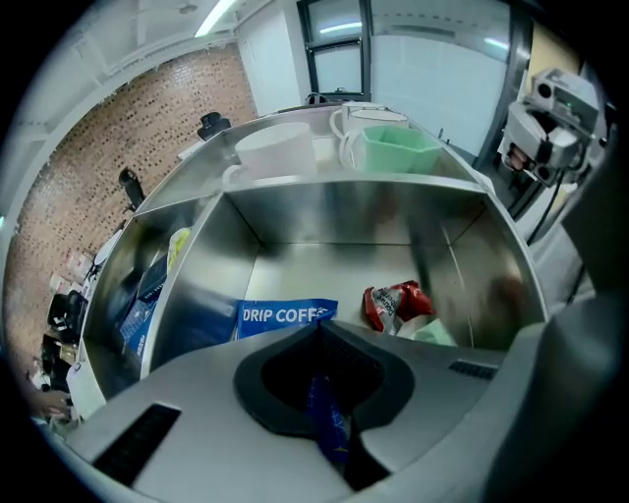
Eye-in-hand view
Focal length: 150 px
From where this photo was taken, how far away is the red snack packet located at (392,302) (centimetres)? 10.2 cm
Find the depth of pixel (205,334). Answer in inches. 3.7 in
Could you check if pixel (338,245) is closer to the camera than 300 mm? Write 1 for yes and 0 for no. 1
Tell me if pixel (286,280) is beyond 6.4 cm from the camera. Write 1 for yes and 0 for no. 1
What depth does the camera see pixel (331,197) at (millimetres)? 106 mm
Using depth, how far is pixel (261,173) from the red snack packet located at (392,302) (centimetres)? 16.4 cm
